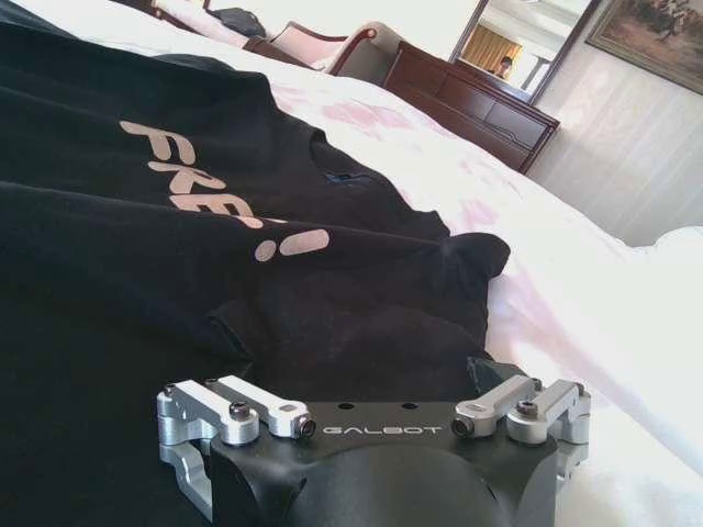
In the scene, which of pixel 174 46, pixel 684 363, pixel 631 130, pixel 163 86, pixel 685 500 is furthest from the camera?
pixel 631 130

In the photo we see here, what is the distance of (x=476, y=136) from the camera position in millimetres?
2744

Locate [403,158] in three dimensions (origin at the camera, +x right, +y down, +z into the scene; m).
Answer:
(0.081, -0.155, 0.617)

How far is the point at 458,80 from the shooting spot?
270.5cm

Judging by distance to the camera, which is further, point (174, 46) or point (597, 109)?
point (597, 109)

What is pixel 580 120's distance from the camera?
287.2 centimetres

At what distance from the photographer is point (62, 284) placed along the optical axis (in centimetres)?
15.9

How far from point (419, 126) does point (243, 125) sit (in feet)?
2.36

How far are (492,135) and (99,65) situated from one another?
271.7 cm

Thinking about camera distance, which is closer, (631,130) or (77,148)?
(77,148)

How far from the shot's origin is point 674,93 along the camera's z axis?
2625mm

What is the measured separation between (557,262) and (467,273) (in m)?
0.22

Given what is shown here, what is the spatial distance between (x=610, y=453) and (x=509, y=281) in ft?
0.60

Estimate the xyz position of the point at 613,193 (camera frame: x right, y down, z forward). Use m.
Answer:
(1.799, -0.492, 2.882)

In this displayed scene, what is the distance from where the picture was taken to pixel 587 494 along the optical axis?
0.610 feet

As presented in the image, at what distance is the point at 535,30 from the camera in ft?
9.30

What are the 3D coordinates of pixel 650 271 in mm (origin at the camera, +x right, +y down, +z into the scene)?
(492, 9, 690)

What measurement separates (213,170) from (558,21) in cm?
324.6

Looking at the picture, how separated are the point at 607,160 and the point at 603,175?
3.75 inches

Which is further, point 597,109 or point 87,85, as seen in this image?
point 597,109

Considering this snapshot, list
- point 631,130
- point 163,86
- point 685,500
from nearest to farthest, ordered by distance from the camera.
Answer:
point 685,500 → point 163,86 → point 631,130

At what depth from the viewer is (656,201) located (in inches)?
109.69

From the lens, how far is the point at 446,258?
0.33 meters
